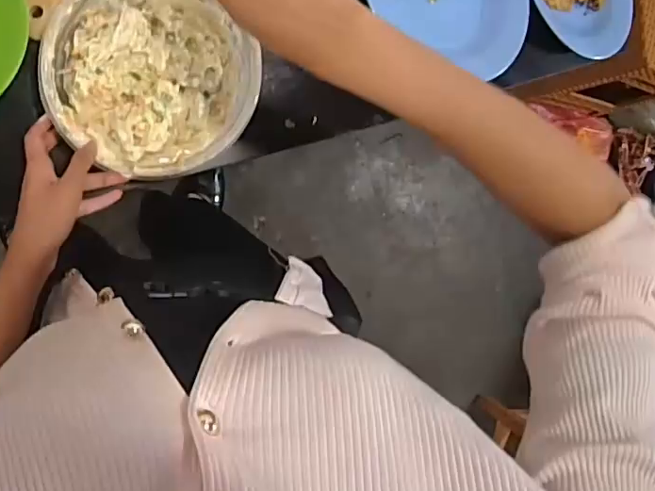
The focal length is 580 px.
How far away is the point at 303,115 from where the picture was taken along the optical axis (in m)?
0.56

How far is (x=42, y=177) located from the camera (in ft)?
1.28

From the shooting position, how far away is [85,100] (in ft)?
1.51

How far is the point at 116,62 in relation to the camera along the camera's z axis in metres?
0.46

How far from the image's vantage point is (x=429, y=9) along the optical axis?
23.19 inches

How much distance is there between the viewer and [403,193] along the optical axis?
4.959 ft

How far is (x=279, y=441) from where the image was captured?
22.6 cm

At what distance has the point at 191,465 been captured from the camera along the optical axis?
21.1 cm
